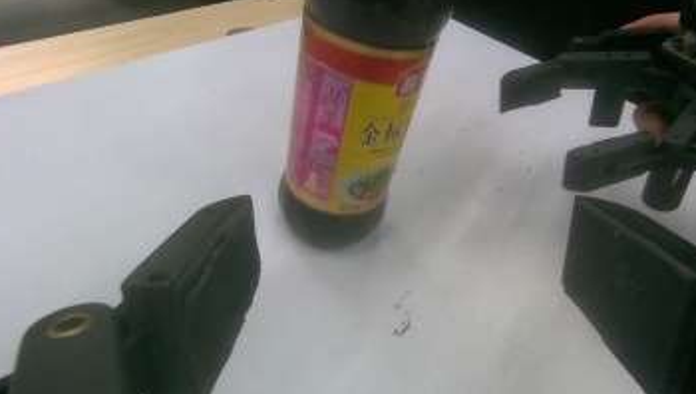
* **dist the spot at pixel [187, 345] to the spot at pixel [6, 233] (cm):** 22.7
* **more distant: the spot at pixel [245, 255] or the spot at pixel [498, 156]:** spot at pixel [498, 156]
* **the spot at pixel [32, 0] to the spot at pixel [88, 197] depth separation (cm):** 137.7
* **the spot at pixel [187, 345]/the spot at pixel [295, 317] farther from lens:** spot at pixel [295, 317]
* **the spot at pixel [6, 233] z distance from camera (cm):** 23.3
